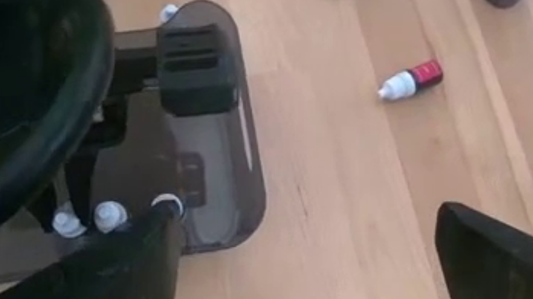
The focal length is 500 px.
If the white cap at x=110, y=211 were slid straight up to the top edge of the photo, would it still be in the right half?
no
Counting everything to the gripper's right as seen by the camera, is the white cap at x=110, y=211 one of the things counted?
no
